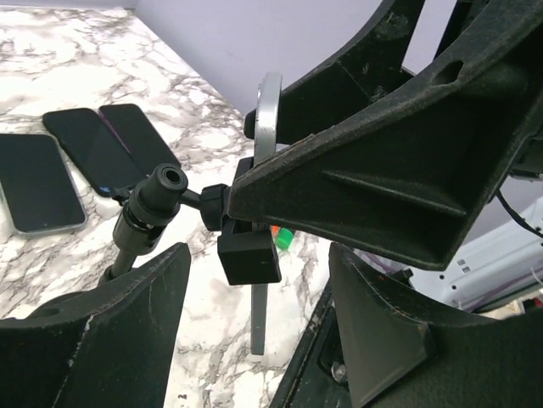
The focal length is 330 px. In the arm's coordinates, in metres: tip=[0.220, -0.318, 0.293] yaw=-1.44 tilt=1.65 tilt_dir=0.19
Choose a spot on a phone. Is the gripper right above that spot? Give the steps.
Phone: pixel (42, 201)
Spot straight below the gripper: (259, 250)
Error right in the picture ≈ -0.147 m
Error up in the picture ≈ 0.182 m
Picture right, in the arm's axes = (cos(yaw), sin(yaw)) = (cos(-1.44), sin(-1.44)) = (0.130, -0.991)
Picture up, in the arm's axes = (-sin(yaw), cos(yaw)) = (0.991, 0.130)
Move = error right * picture right + error up * picture up = -0.147 * (0.130, -0.991) + 0.182 * (0.991, 0.130) = (0.161, 0.169) m
Target = tip + move = (0.220, -0.318) + (0.161, 0.169) = (0.381, -0.149) m
Distance to move = sqrt(0.161^2 + 0.169^2) = 0.233 m
Lined up (within 0.02 m)? 0.233 >= 0.02, so no
